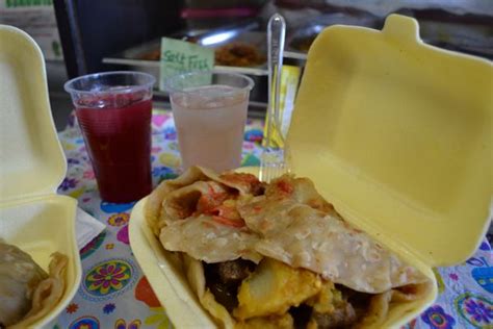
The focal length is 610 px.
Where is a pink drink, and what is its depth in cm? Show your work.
Location: (210, 125)
Endpoints: (209, 85), (211, 168)
Span in the image = sqrt((211 - 209)^2 + (168 - 85)^2) = 83 px
Real span: about 7.0 cm
Depth = focal length * real span / span in the image = 610 * 7.0 / 83 = 51.4 cm
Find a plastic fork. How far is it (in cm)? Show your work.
Location: (274, 118)
Endpoints: (267, 182), (276, 14)
Span in the image = sqrt((276 - 267)^2 + (182 - 14)^2) = 168 px
Real span: about 14.2 cm
Depth = focal length * real span / span in the image = 610 * 14.2 / 168 = 51.6 cm
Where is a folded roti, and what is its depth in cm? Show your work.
Location: (209, 239)
Endpoints: (160, 232), (261, 256)
Span in the image = sqrt((261 - 160)^2 + (256 - 232)^2) = 104 px
Real span: about 6.7 cm
Depth = focal length * real span / span in the image = 610 * 6.7 / 104 = 39.3 cm
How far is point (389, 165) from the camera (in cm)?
42.1
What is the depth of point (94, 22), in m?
0.683
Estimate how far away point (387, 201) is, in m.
0.416
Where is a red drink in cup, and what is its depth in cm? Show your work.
Location: (117, 130)
Endpoints: (107, 72), (128, 201)
Span in the image = sqrt((128 - 107)^2 + (201 - 72)^2) = 131 px
Real span: about 10.8 cm
Depth = focal length * real span / span in the image = 610 * 10.8 / 131 = 50.3 cm
